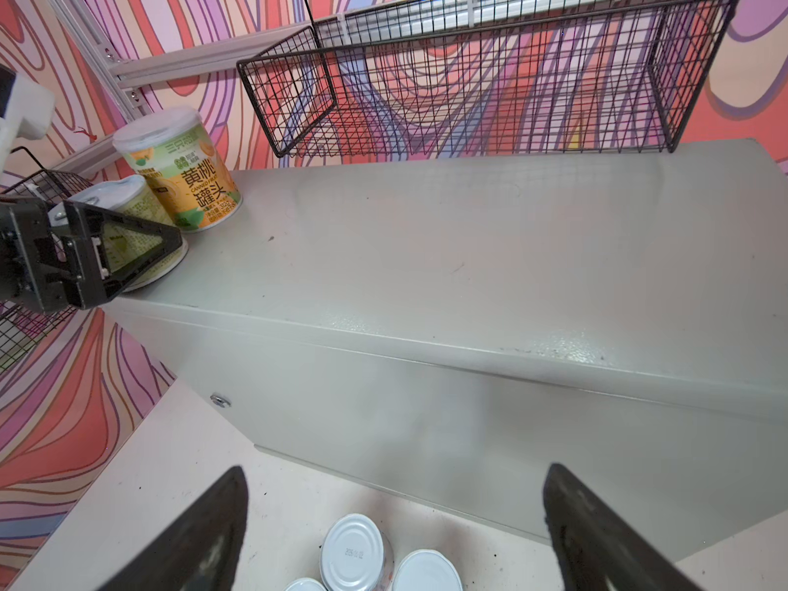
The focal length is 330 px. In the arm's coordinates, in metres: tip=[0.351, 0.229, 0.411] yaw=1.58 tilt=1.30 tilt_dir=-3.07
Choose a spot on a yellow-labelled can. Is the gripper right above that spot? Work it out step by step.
Yellow-labelled can: pixel (193, 188)
Spot straight below the gripper: (413, 534)
Offset right in the image ≈ -0.185 m
Offset up in the image ≈ 0.255 m
Image right, in the arm's axes = (cos(yaw), sin(yaw)) = (cos(1.58), sin(1.58)) = (-0.009, 1.000)
Image up, in the arm's axes = (-sin(yaw), cos(yaw)) = (-1.000, -0.009)
Move = offset right × image right + offset up × image up = -0.185 × (-0.009, 1.000) + 0.255 × (-1.000, -0.009) = (-0.253, -0.187) m
Target = tip + move = (0.351, 0.229) + (-0.253, -0.187) = (0.098, 0.042) m
Length of the move = √((-0.253)² + (-0.187)²) = 0.315 m
Lined up (within 0.02 m)? 0.315 ≥ 0.02, so no
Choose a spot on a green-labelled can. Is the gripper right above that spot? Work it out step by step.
Green-labelled can: pixel (134, 205)
Spot straight below the gripper: (413, 534)
Offset right in the image ≈ -0.202 m
Offset up in the image ≈ 0.204 m
Image right, in the arm's axes = (cos(yaw), sin(yaw)) = (cos(1.58), sin(1.58)) = (-0.009, 1.000)
Image up, in the arm's axes = (-sin(yaw), cos(yaw)) = (-1.000, -0.009)
Move = offset right × image right + offset up × image up = -0.202 × (-0.009, 1.000) + 0.204 × (-1.000, -0.009) = (-0.202, -0.204) m
Target = tip + move = (0.351, 0.229) + (-0.202, -0.204) = (0.149, 0.025) m
Length of the move = √((-0.202)² + (-0.204)²) = 0.287 m
Lined up (within 0.02 m)? 0.287 ≥ 0.02, so no
